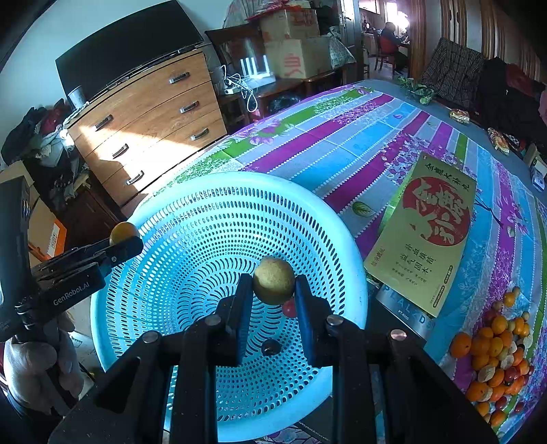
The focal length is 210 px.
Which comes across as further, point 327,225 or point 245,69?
point 245,69

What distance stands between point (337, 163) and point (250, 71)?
3.887 ft

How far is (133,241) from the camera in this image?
0.16 metres

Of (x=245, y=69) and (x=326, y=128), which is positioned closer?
(x=326, y=128)

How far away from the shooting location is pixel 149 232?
298 mm

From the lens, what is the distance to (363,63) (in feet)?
6.81

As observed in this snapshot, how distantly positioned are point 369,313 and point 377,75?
4235 millimetres

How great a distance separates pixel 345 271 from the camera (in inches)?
8.16

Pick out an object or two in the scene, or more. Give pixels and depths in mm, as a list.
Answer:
- basket (191, 219): 331 mm
- red fruit (289, 308): 268 mm
- dark fruit (271, 347): 239 mm
- striped bedspread (342, 143): 512 mm
- yellow-green round fruit (274, 281): 111 mm

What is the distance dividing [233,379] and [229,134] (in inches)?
50.36

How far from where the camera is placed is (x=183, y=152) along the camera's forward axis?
1.05 metres

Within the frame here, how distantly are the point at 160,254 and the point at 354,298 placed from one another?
30.2 centimetres

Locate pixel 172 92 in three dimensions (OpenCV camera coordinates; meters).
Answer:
(-0.503, -0.680, 0.800)

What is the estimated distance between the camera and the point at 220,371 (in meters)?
0.23

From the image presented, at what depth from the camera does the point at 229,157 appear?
525 millimetres

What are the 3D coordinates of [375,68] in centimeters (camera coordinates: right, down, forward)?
(196.9, -305.9, 279.4)

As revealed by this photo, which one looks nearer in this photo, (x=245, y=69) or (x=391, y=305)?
(x=391, y=305)

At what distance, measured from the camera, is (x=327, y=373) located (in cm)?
14.3
